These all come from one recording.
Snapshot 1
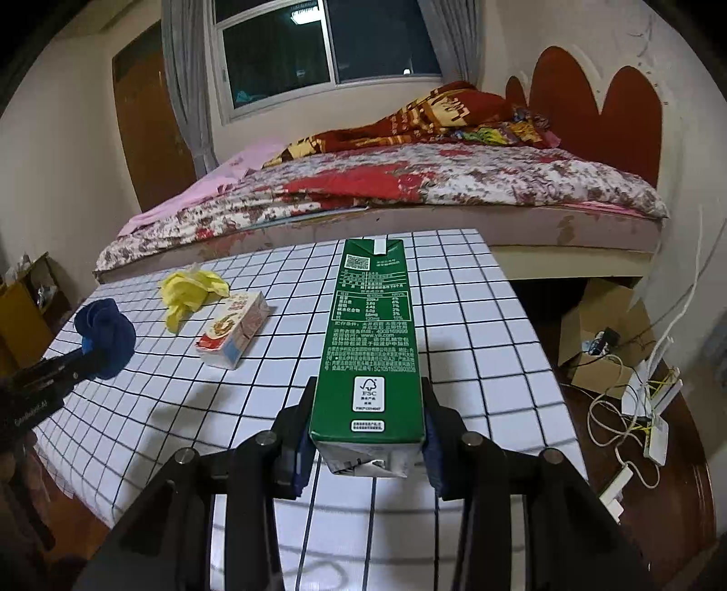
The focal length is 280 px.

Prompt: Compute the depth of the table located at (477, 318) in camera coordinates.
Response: 29.4 centimeters

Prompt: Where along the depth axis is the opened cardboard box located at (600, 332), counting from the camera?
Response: 69.6 centimeters

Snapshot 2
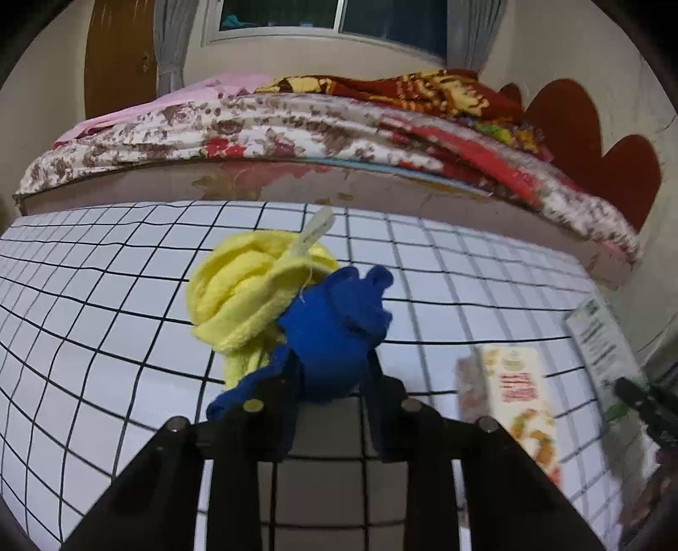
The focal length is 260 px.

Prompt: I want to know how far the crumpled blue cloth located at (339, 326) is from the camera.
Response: 10.4 centimeters

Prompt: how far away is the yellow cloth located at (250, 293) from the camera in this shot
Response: 10.4 centimeters

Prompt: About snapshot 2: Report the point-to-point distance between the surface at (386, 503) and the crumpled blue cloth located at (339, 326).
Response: 9.6 centimeters

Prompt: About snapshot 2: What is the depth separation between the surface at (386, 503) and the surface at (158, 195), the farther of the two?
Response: 20.2 centimeters

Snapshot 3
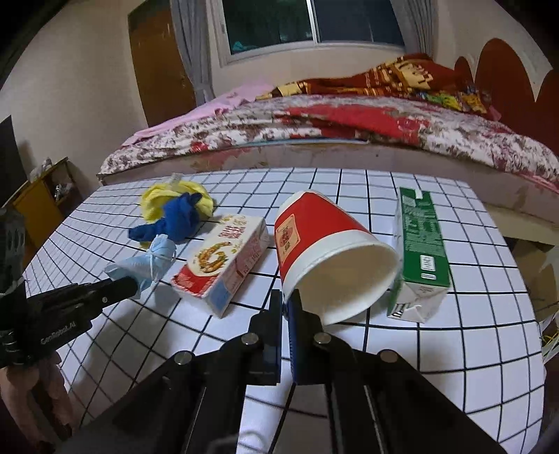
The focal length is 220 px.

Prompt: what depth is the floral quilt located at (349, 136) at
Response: 38.0 centimeters

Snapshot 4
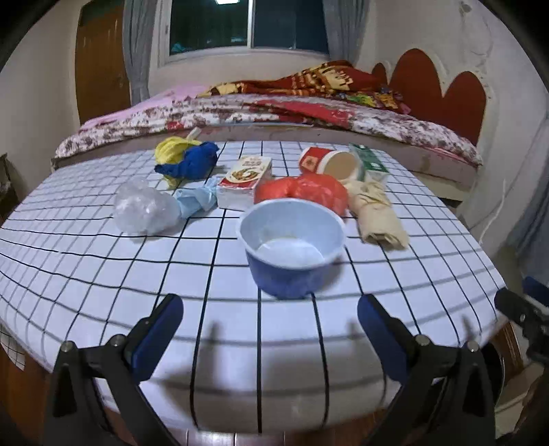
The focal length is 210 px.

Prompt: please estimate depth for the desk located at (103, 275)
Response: 17.1 centimeters

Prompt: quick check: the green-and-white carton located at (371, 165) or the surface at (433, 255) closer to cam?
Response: the surface at (433, 255)

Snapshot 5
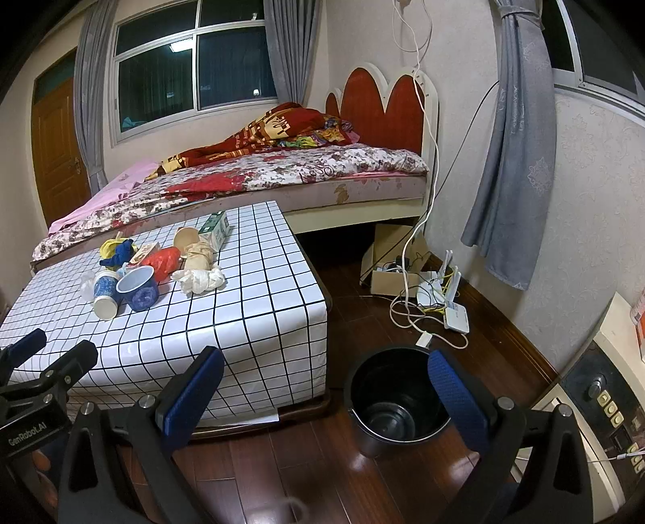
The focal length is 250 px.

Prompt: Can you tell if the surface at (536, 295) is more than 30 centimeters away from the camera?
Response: yep

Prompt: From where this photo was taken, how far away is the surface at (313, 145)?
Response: 140.0 centimeters

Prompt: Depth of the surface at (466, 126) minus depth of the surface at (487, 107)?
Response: 13.7 centimeters

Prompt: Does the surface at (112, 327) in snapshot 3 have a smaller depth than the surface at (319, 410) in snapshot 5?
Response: yep

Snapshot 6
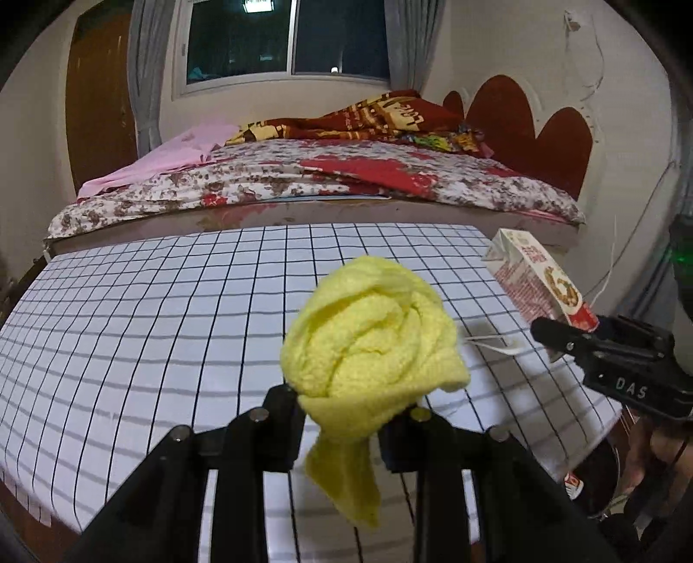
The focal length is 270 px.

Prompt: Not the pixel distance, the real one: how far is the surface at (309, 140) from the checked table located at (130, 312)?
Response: 110.8 centimeters

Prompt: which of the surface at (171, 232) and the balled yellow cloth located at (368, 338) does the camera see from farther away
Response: the surface at (171, 232)

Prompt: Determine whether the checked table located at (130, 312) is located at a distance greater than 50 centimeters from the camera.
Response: nope

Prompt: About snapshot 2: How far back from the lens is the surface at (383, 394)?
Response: 8.3 centimeters

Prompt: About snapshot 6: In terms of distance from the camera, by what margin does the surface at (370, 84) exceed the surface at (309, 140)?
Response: 40.8 centimeters

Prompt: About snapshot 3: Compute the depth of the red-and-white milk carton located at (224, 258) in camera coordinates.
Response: 18.6 centimeters

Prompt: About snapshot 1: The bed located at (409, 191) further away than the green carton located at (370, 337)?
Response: yep

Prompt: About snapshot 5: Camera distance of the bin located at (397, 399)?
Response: 60.0 centimeters

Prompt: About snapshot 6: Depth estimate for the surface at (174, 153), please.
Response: 80.8 centimeters

